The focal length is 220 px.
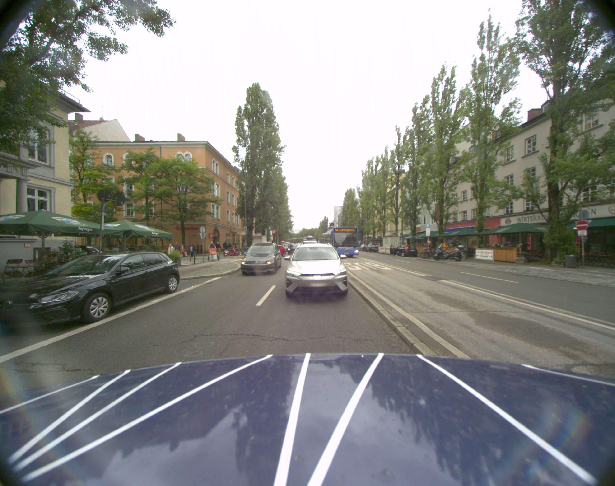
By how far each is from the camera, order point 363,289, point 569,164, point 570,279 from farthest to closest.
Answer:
point 569,164 > point 570,279 > point 363,289

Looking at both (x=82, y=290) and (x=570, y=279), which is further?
(x=570, y=279)

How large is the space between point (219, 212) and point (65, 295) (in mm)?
35842

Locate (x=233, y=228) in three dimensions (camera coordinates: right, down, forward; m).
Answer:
(-15.37, -3.51, 44.35)

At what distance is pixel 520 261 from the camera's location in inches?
624

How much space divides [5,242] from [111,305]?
11126 millimetres

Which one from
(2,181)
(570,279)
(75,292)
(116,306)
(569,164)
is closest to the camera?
(75,292)

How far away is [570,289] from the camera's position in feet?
25.3

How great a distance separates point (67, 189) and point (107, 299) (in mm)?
15654

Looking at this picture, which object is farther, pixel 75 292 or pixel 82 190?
pixel 82 190

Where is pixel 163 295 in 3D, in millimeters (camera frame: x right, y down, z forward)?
(-4544, 1552, 6753)

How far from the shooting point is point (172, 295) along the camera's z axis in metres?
7.13

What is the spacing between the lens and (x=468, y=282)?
863cm

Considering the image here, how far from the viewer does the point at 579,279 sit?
31.5ft

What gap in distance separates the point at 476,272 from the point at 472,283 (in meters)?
4.29

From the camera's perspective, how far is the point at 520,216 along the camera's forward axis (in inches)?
910

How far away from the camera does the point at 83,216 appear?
1028 inches

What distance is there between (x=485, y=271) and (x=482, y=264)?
3668 millimetres

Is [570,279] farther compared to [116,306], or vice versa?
[570,279]

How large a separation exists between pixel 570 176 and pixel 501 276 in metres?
9.70

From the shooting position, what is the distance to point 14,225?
7430mm

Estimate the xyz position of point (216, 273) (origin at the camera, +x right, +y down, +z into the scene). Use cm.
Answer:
(-504, 155, 1184)

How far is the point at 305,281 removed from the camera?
5.23m
